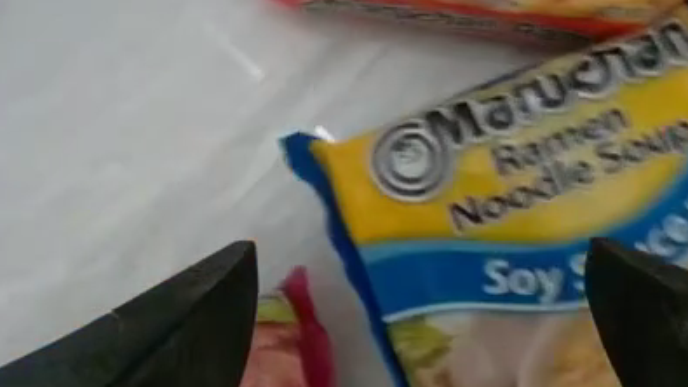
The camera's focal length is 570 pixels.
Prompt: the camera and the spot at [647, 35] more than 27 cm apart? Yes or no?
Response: No

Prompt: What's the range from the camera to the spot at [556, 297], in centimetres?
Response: Estimated at 14.7 cm.

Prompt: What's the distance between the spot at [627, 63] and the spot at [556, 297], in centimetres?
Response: My estimate is 6.7 cm.

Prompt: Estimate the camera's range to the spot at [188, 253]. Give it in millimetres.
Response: Somewhere near 189 mm.

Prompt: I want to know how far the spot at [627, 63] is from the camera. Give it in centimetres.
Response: 14.9 cm from the camera.

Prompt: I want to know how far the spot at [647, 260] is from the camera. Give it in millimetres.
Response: 88 mm from the camera.

